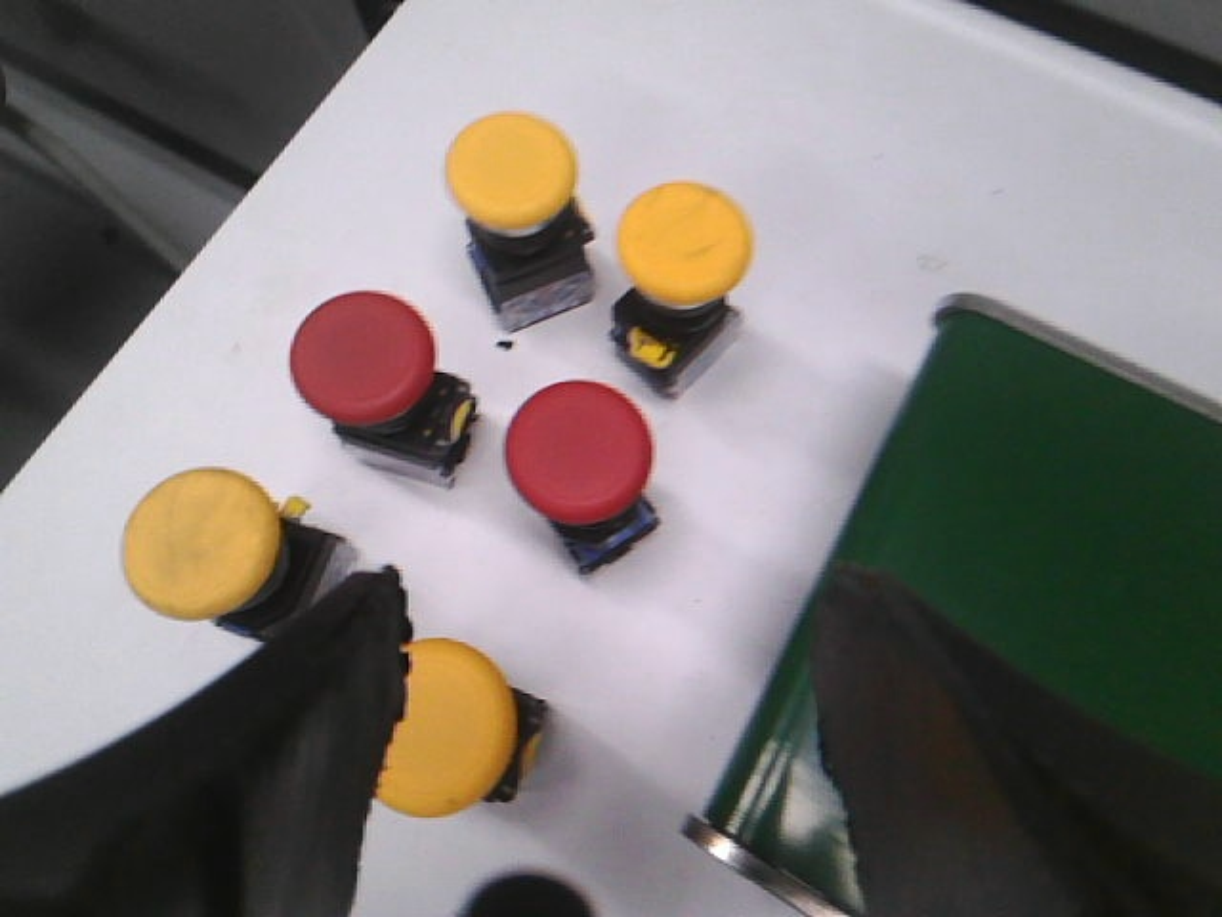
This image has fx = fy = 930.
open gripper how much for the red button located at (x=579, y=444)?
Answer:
37 millimeters
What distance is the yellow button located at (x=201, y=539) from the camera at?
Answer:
229 millimeters
